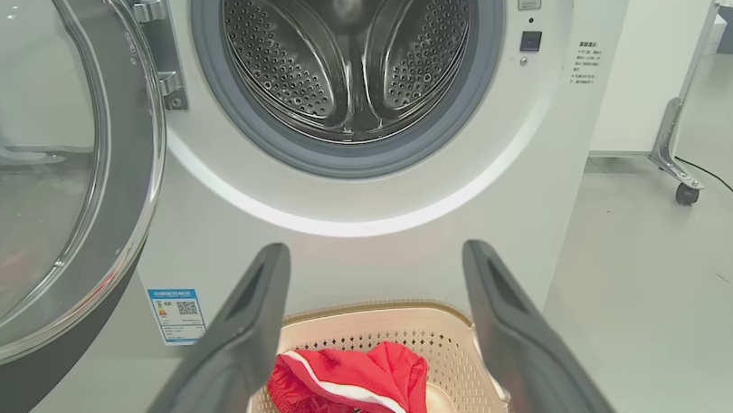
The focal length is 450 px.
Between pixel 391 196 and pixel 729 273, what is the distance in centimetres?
74.9

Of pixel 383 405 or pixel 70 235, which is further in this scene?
pixel 383 405

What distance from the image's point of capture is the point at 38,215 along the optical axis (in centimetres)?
30.0

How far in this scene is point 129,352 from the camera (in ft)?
2.118

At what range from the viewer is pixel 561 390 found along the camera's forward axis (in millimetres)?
63

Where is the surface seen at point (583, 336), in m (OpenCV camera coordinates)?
(0.341, 0.205, 0.711)

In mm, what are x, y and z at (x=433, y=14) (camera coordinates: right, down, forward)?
(111, -324, 729)

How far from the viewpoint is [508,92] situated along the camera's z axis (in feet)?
1.577

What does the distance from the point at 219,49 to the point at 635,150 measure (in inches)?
44.96

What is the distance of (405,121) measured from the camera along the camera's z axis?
0.527 meters

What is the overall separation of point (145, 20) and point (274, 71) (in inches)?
15.60

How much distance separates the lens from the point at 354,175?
1.717 ft

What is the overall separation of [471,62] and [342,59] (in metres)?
0.361

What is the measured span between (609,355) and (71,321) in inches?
27.51

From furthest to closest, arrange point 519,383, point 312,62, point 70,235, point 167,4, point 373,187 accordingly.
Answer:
point 312,62 > point 373,187 > point 167,4 > point 70,235 > point 519,383

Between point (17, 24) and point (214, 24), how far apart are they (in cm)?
19.4

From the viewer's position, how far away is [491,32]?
1.451 feet

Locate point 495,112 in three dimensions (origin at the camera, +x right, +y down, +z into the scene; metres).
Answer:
(0.144, -0.105, 0.493)

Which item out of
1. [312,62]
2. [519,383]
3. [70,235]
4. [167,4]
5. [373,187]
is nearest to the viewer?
[519,383]

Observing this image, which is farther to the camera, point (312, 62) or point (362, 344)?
point (312, 62)

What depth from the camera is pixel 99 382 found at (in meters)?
0.604

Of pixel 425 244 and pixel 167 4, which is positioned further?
pixel 425 244

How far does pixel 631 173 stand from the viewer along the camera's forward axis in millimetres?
1199
